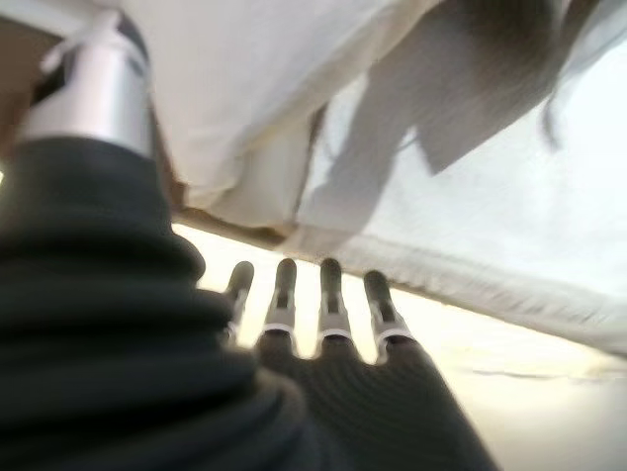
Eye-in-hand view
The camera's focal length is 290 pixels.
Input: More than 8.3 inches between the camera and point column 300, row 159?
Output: yes
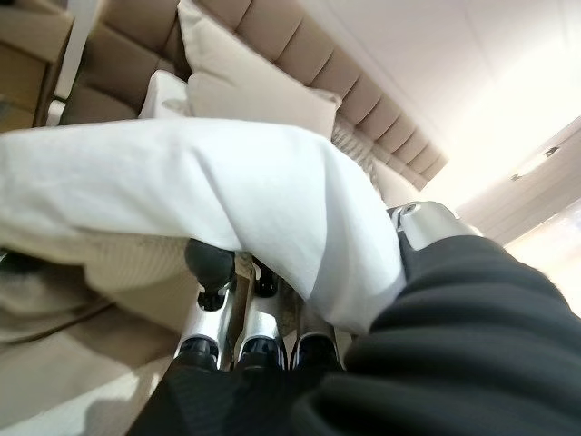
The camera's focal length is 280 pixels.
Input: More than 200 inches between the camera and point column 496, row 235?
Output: no
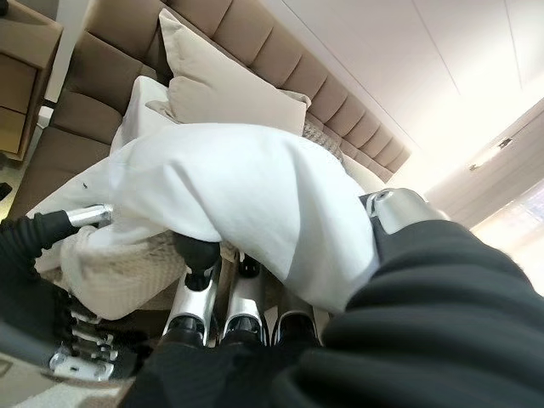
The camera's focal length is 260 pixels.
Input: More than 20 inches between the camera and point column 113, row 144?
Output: yes
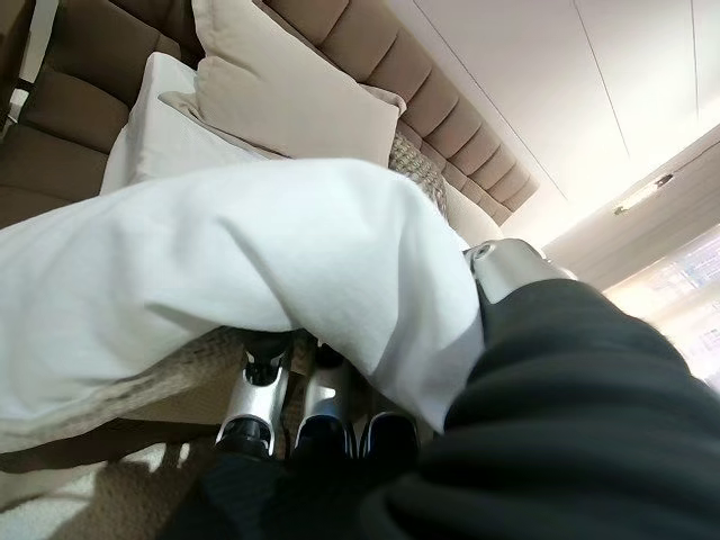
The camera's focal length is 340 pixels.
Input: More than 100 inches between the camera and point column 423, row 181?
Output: no
